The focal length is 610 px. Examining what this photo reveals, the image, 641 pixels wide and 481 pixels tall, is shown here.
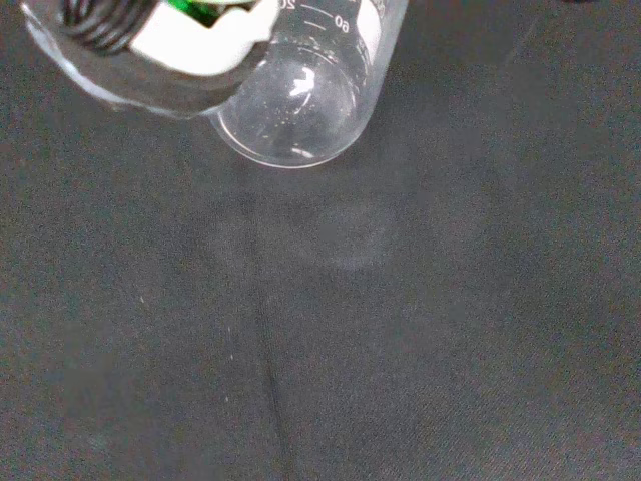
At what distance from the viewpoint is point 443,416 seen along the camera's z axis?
0.618 feet

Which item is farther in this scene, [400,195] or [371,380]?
[400,195]

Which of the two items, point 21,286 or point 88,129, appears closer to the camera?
point 21,286

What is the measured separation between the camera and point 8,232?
193 mm

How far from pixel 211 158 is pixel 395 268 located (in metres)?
0.075

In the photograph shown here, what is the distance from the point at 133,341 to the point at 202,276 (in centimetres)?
2.9

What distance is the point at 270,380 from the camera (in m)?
0.185

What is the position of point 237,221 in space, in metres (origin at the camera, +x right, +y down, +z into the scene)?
(-0.029, -0.007, 0.207)

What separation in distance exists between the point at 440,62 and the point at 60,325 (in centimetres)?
17.5

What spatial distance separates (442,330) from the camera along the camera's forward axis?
201 mm

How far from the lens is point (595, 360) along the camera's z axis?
20.5 cm

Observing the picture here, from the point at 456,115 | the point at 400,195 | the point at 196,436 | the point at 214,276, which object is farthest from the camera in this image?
the point at 456,115

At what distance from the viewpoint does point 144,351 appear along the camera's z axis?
184 mm

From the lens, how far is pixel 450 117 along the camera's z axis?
0.242m

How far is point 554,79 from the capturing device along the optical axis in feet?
0.853

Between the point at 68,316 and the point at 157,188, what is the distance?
5.1 centimetres

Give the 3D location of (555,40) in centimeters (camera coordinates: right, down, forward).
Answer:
(10.2, -8.8, 27.1)

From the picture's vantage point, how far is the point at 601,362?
0.673ft

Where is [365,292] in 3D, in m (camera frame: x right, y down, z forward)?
(0.014, 0.017, 0.203)

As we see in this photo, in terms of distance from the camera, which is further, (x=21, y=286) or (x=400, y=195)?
(x=400, y=195)

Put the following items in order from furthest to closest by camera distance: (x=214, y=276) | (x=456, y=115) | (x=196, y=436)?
(x=456, y=115)
(x=214, y=276)
(x=196, y=436)

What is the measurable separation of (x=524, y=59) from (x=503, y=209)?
7.8 cm

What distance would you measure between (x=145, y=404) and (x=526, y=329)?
0.406 ft
